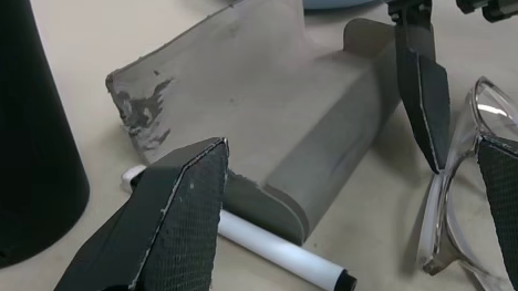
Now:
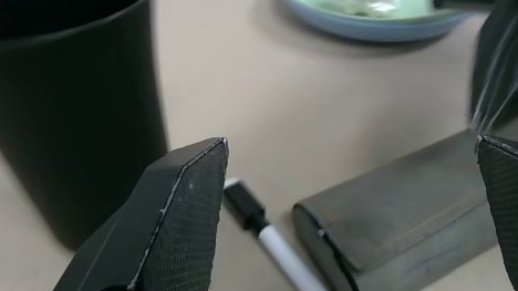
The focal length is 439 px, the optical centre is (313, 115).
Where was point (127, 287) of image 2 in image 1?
on the gripper
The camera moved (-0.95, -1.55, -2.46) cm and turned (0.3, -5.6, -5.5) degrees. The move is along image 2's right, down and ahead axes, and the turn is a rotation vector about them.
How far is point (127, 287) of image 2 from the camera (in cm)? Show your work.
Match in image 1: it moves with the camera, so can't triangulate
Depth ≈ 5.7 cm
